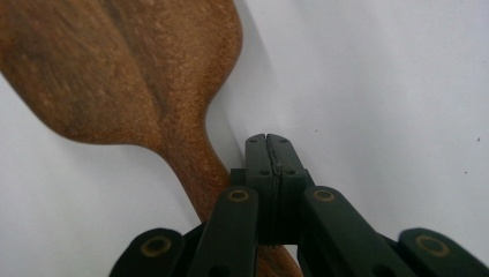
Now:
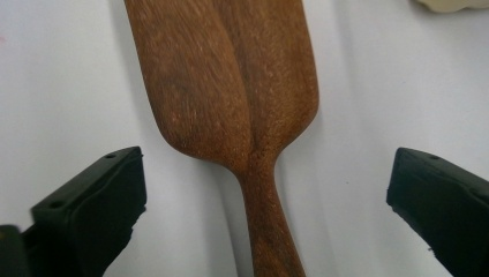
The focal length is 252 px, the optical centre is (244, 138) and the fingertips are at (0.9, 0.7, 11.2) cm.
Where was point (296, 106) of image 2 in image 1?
[204, 39]
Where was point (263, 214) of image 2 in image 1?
[205, 191]
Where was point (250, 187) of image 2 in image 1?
[177, 163]
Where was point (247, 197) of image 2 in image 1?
[179, 176]
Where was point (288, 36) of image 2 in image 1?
out of view
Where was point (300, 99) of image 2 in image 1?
[207, 28]
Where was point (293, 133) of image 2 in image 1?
[212, 77]
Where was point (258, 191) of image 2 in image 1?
[188, 165]
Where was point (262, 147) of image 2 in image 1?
[172, 107]
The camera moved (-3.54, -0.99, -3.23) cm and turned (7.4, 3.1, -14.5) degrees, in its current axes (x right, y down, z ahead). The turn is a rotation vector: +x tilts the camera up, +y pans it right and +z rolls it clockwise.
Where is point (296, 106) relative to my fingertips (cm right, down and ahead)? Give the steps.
Match in image 1: (204, 39)
Lens distortion: small
Without the rotation = (204, 39) rotated by (-7.4, -3.1, 14.5) degrees = (213, 66)
Shift in x = 213 − 296 = -83 px
Pixels from centre = 213 − 244 = -31 px
Depth = (focal length × move right − pixels from centre × move ahead) / shift = (252 × (-3.54) − (-31) × (-3.23)) / (-83) = (-892.08 − 100.13) / (-83) = -992.21 / (-83) = 12.0 cm
Right of the camera = (x − centre x) × depth / focal length = (296 − 244) × 12.0 / 252 = 2.5 cm
Down from the camera = (y − centre y) × depth / focal length = (106 − 138) × 12.0 / 252 = -1.5 cm
From the fingertips = (right, down, depth) − fingertips = (2.5, -1.5, 12.0) − (0.9, 0.7, 11.2) = (1.6, -2.2, 0.8) cm
Between the fingers? no
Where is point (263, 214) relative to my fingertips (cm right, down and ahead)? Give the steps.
Match in image 1: (205, 191)
Lens distortion: small
Without the rotation = (205, 191) rotated by (-7.4, -3.1, 14.5) degrees = (173, 213)
Shift in x = 173 − 263 = -90 px
Pixels from centre = 173 − 244 = -71 px
Depth = (focal length × move right − pixels from centre × move ahead) / shift = (252 × (-3.54) − (-71) × (-3.23)) / (-90) = (-892.08 − 229.33) / (-90) = -1121.41 / (-90) = 12.5 cm
Right of the camera = (x − centre x) × depth / focal length = (263 − 244) × 12.5 / 252 = 0.9 cm
Down from the camera = (y − centre y) × depth / focal length = (214 − 138) × 12.5 / 252 = 3.8 cm
From the fingertips = (right, down, depth) − fingertips = (0.9, 3.8, 12.5) − (0.9, 0.7, 11.2) = (0.0, 3.1, 1.3) cm
Between the fingers? no
